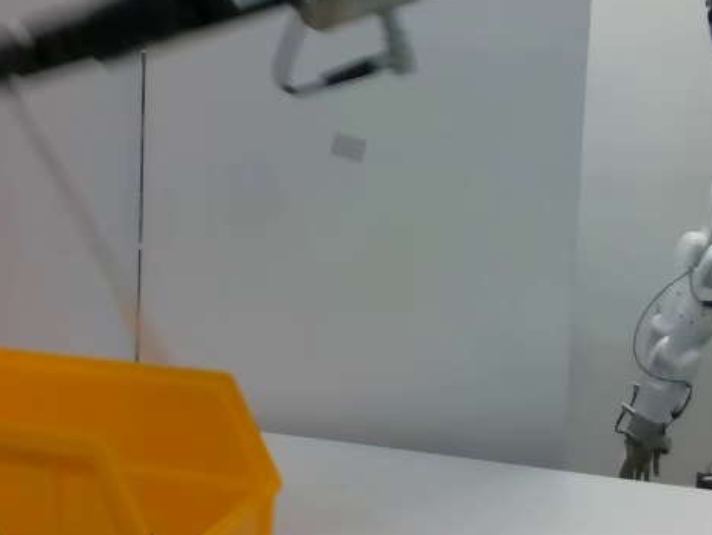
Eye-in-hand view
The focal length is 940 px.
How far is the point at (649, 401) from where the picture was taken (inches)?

76.6 in

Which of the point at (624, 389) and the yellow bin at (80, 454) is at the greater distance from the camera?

the point at (624, 389)

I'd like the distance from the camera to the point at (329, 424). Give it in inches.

34.5 in

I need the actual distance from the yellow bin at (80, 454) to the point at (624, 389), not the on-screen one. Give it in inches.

84.8 in

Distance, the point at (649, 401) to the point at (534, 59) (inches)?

51.0 in

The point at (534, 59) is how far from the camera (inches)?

32.0 in

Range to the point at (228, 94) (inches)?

33.9 in

